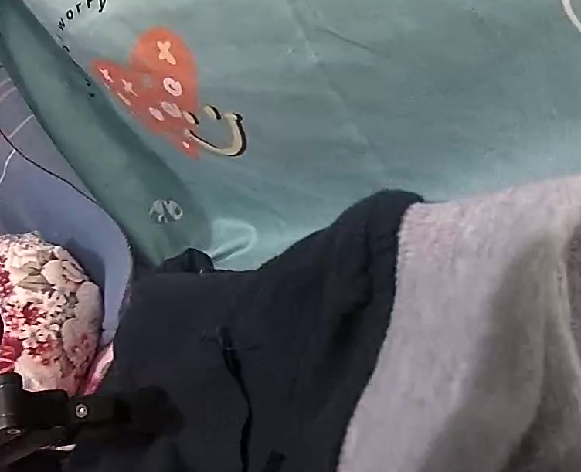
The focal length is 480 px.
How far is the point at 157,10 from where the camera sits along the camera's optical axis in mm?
318

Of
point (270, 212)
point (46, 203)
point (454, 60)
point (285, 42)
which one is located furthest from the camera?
point (46, 203)

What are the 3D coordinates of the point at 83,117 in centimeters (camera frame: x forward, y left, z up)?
(48.2, 23.2, 13.8)

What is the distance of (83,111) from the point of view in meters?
0.481

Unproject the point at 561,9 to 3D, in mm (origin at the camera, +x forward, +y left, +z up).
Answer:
(189, -120, 120)

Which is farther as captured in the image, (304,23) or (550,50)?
(304,23)

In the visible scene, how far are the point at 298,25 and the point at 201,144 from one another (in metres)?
0.168

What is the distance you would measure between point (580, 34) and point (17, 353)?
1.819 ft

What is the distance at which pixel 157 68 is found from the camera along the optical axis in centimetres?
35.8

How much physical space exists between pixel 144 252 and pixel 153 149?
0.131 m

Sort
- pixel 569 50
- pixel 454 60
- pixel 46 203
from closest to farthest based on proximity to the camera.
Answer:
1. pixel 569 50
2. pixel 454 60
3. pixel 46 203

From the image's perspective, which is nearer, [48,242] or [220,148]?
[220,148]

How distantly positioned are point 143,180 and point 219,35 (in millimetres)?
259

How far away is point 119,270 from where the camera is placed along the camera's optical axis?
0.474m

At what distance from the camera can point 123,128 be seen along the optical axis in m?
0.484

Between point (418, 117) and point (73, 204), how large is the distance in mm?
379

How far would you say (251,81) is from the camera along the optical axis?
12.81 inches

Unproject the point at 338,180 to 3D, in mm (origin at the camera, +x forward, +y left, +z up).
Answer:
(359, -35, 42)

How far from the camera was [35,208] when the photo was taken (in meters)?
0.536

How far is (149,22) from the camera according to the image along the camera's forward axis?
329 millimetres

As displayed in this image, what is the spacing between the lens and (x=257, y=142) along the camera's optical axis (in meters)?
0.373

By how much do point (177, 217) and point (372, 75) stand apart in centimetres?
34.3

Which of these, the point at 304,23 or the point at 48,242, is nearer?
the point at 304,23
